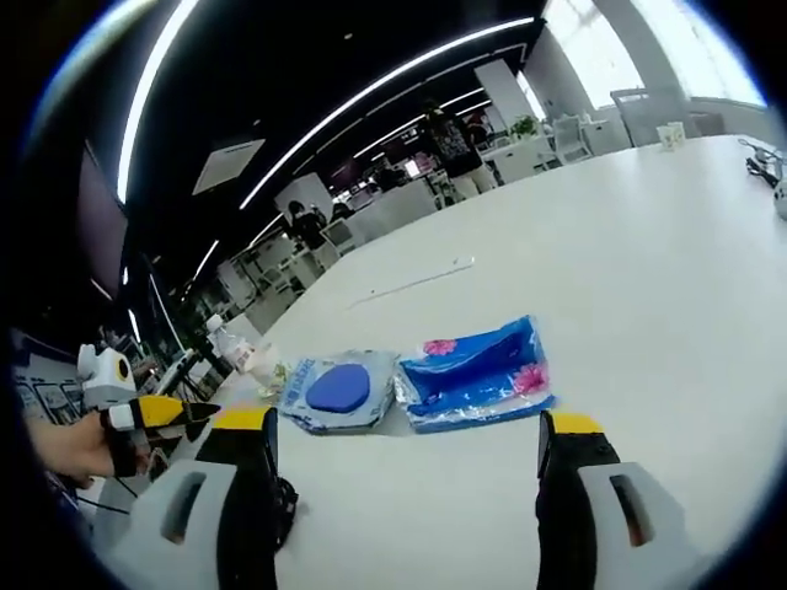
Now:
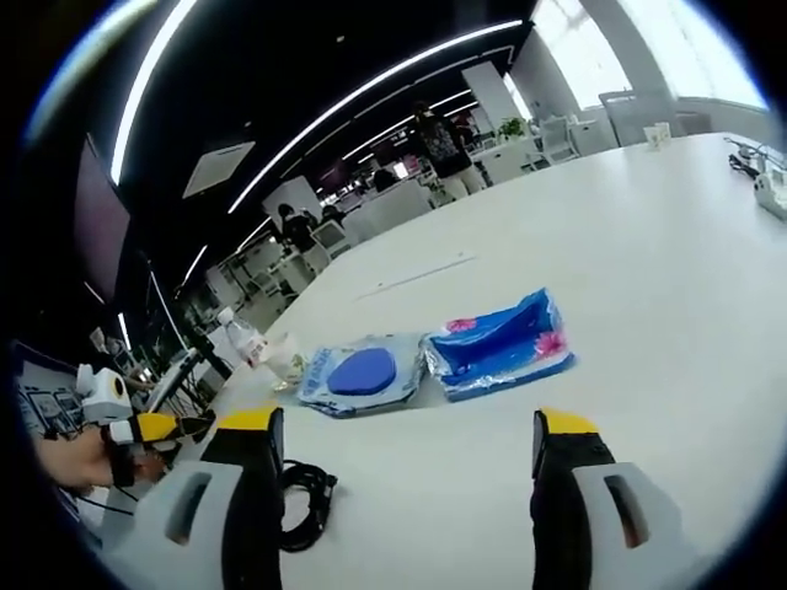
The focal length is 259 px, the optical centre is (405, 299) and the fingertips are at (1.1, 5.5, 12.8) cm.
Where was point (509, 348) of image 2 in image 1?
[485, 379]
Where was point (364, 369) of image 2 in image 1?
[340, 385]
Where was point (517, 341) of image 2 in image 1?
[494, 372]
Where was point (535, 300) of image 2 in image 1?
[517, 329]
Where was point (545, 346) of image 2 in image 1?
[525, 381]
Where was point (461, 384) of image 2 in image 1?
[429, 415]
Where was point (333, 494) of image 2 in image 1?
[296, 511]
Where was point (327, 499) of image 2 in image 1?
[290, 515]
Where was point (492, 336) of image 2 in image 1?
[465, 365]
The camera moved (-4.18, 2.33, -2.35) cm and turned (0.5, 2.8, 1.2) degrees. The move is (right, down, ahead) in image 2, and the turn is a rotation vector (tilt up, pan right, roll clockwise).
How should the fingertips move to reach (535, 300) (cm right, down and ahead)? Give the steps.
Same point in image 1: (517, 329)
Lens distortion: too large to triangulate
Depth ≈ 22.3 cm
Right of the camera ≈ 12.3 cm
Down from the camera ≈ 0.1 cm
From the fingertips = (right, down, depth) - fingertips = (12.3, 0.1, 22.3) - (1.1, 5.5, 12.8) = (11.2, -5.4, 9.5) cm
Between the fingers? no
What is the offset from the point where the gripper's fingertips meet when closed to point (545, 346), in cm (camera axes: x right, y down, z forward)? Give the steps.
Same point in image 1: (525, 381)
Lens distortion: too large to triangulate
Depth ≈ 21.7 cm
Right of the camera ≈ 13.2 cm
Down from the camera ≈ 4.4 cm
From the fingertips = (right, down, depth) - fingertips = (13.2, 4.4, 21.7) - (1.1, 5.5, 12.8) = (12.1, -1.1, 8.9) cm
Between the fingers? no
